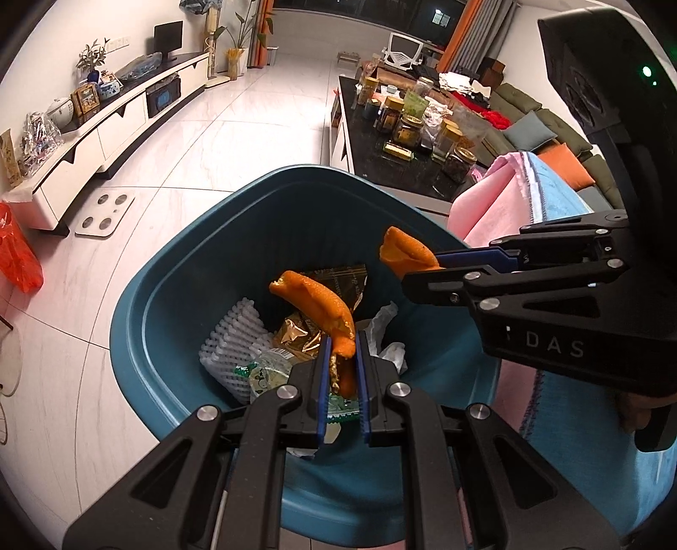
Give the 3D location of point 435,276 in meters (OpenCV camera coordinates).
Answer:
(0.046, 0.001, 0.121)

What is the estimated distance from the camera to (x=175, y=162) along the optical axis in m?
1.080

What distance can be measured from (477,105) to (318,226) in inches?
102.20

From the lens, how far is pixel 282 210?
0.545ft

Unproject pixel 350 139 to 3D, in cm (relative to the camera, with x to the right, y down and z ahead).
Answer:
(3.4, -44.1, 76.7)

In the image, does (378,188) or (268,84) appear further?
(268,84)

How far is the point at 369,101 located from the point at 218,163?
79.9cm

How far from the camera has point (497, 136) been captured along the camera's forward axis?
4.664ft

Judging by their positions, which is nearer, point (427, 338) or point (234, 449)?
point (234, 449)

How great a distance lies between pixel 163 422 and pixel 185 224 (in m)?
1.020

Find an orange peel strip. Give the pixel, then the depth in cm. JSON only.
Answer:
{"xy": [317, 301], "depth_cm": 12.9}

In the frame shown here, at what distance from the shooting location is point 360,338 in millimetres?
117

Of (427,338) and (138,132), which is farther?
(138,132)

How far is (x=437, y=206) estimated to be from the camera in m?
0.693

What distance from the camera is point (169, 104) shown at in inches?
48.63

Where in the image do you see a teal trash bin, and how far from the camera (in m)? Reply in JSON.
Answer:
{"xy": [140, 296], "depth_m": 0.091}

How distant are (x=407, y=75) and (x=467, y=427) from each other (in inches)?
104.00

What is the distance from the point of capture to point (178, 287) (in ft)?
0.385

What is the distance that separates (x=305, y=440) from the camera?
0.064 meters
